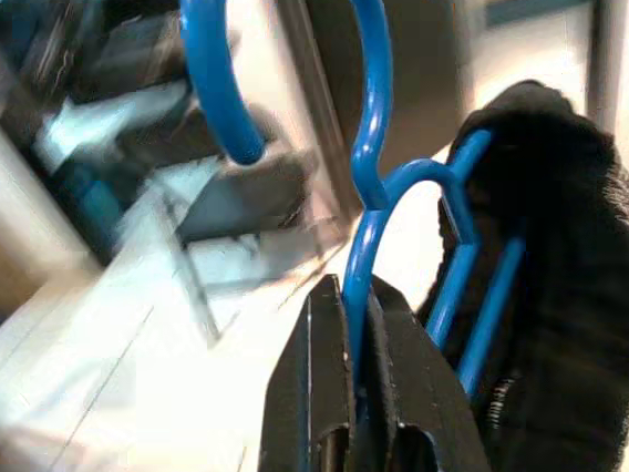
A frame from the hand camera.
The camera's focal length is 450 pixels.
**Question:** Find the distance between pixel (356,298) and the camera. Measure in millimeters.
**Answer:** About 88 mm.

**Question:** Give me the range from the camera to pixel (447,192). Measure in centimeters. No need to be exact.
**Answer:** About 13 cm.

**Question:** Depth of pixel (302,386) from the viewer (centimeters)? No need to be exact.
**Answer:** About 7 cm.

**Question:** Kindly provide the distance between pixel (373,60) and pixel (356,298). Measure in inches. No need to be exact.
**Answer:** About 2 in.

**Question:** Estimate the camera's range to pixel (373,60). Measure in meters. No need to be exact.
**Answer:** About 0.09 m.

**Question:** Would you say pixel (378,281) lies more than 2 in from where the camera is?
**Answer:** Yes.

